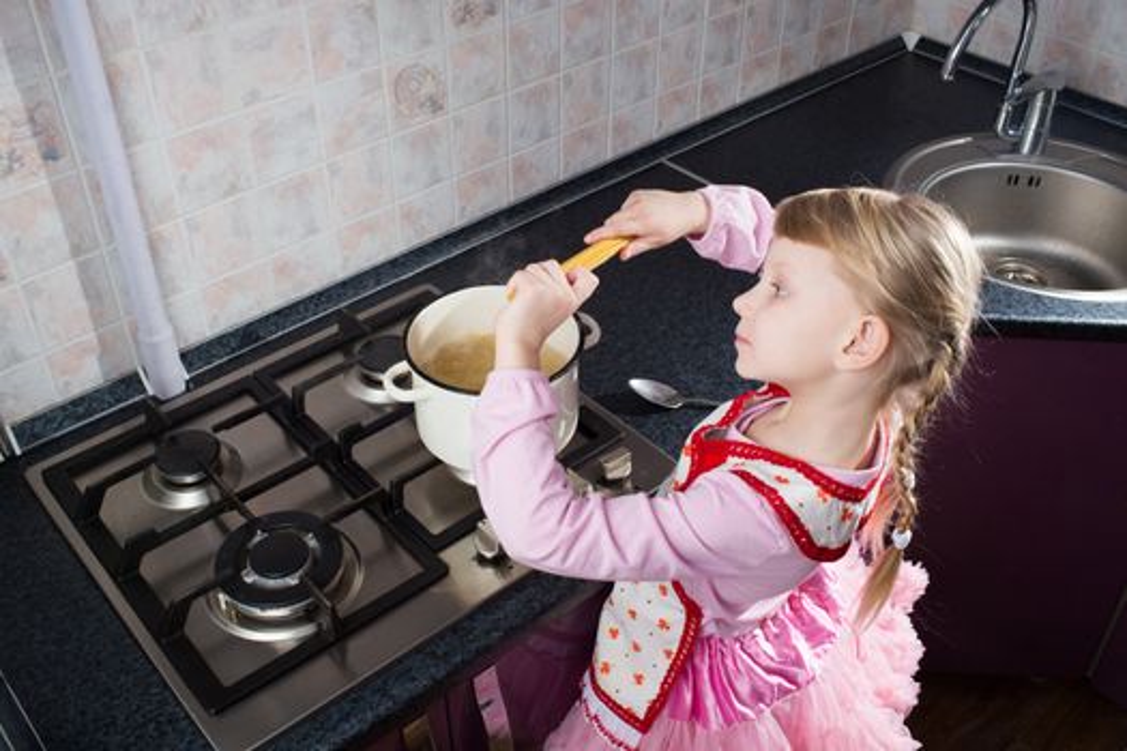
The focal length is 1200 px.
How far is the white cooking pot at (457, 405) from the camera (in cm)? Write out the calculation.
Edges: (381, 381), (579, 381)
Real span across the line of sight ≈ 20.5 cm
Apparent span = 579 - 381 = 198 px
Distance from the camera = focal length · real span / apparent span = 1200 · 20.5 / 198 = 124.2 cm
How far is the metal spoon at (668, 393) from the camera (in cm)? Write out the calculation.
Edges: (629, 379), (715, 408)
Real span across the line of sight ≈ 10.6 cm
Apparent span = √((715 - 629)² + (408 - 379)²) = 91 px
Distance from the camera = focal length · real span / apparent span = 1200 · 10.6 / 91 = 139.8 cm
